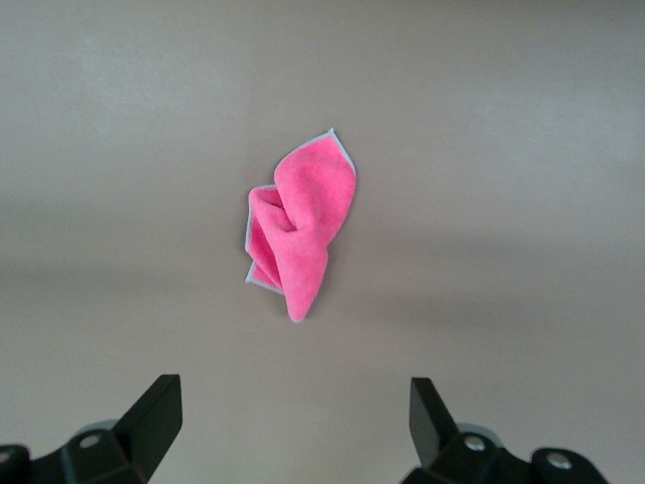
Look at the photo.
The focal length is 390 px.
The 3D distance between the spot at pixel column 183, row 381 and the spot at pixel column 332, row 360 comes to two hundred sixteen millimetres.
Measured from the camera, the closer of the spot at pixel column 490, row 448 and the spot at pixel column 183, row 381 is the spot at pixel column 490, row 448.
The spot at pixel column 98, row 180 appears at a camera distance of four hundred ninety-four millimetres.
